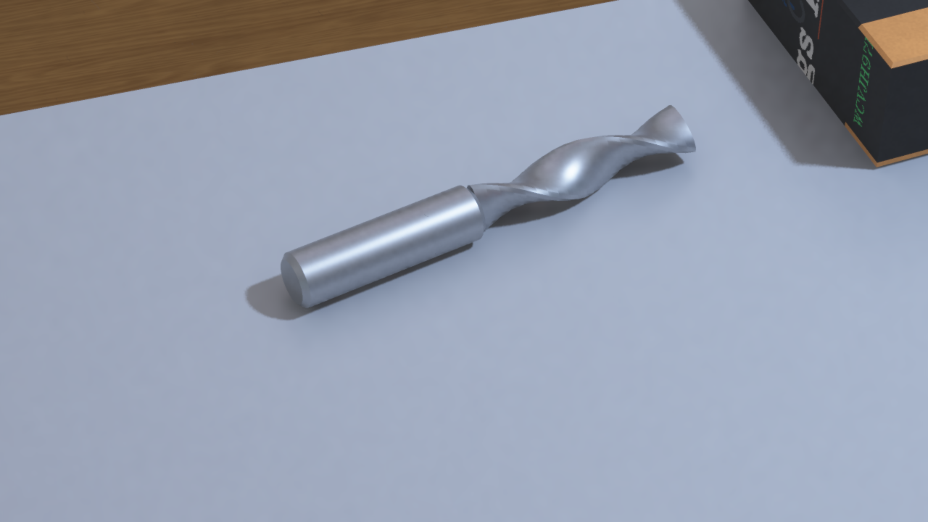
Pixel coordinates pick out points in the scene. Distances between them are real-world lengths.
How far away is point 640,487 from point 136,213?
0.135m

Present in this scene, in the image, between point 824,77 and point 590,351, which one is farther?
point 824,77

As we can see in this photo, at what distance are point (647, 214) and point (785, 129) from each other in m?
0.045

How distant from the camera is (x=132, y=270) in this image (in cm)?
54.8

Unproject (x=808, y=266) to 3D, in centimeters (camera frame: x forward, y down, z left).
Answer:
(54.9, 0.1, -7.5)

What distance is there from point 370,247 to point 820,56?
122mm

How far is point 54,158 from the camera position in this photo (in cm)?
57.5

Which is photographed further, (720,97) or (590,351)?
(720,97)

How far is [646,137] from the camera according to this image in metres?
0.564

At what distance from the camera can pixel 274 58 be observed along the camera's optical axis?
198.3 centimetres

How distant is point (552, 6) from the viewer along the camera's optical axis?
2032mm

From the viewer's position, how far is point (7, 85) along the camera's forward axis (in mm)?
1958

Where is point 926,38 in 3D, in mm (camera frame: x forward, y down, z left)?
(558, -49, -102)

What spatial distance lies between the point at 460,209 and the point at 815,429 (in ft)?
0.299

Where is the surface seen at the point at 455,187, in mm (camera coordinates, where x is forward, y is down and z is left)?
(550, -16, 2)

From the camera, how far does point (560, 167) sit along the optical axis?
559 millimetres

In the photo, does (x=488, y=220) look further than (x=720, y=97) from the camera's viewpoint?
No

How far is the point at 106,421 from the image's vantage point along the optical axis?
516 millimetres

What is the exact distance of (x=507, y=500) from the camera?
1.641 ft

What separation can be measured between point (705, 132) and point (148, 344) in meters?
0.141

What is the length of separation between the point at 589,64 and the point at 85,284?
13.5 cm
